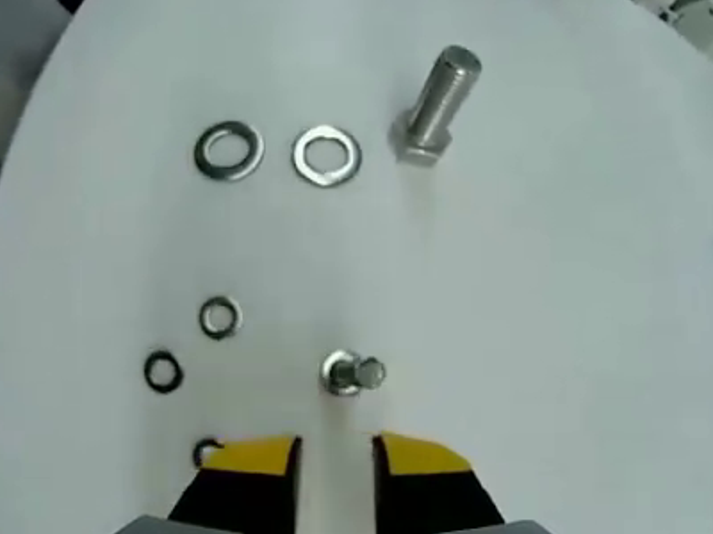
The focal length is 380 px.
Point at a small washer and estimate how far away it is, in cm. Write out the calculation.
Location: (319, 134)
Opposite edges: (293, 155), (360, 155)
Apparent size = 360 - 293 = 67 px
True size ≈ 3.4 cm
Distance = focal length · true size / apparent size = 380 · 3.4 / 67 = 19.3 cm
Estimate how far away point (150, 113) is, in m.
0.185
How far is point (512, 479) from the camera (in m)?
0.150
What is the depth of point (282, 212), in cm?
17.5
